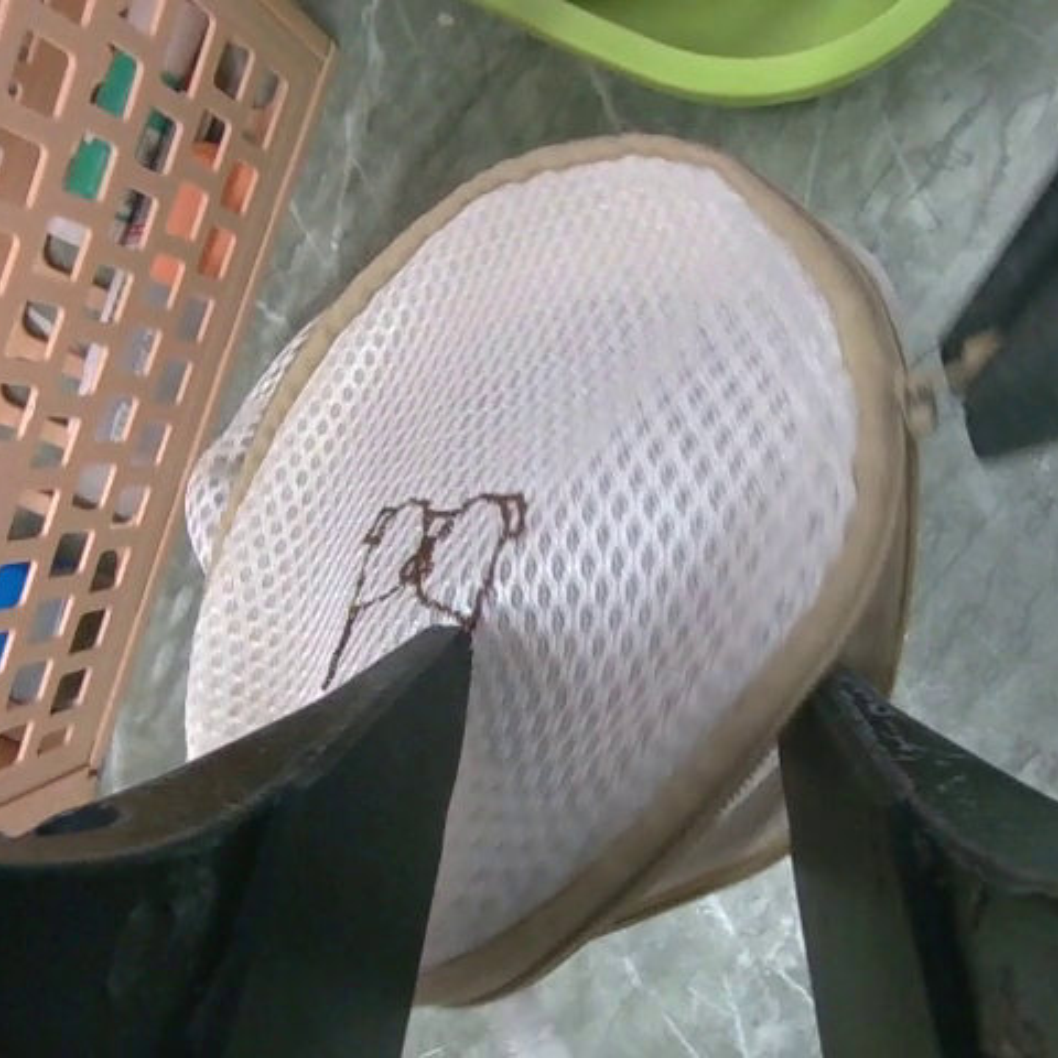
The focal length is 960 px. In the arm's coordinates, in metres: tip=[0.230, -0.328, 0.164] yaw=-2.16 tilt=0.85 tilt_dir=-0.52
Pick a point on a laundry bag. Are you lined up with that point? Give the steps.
Laundry bag: at (609, 441)
Going straight down, the gripper lands at: (620, 646)
Offset right in the picture ~ -0.001 m
Offset up in the picture ~ 0.033 m
Picture right, in the arm's axes = (cos(yaw), sin(yaw)) = (cos(-2.16), sin(-2.16)) = (-0.556, -0.831)
Picture up, in the arm's axes = (-sin(yaw), cos(yaw)) = (0.831, -0.556)
Move = offset right * picture right + offset up * picture up = -0.001 * (-0.556, -0.831) + 0.033 * (0.831, -0.556) = (0.028, -0.018) m
New position = tip + move = (0.230, -0.328) + (0.028, -0.018) = (0.258, -0.346) m
Distance to move = sqrt(0.028**2 + (-0.018)**2) = 0.033 m
Lined up (within 0.02 m)? 0.033 >= 0.02, so no
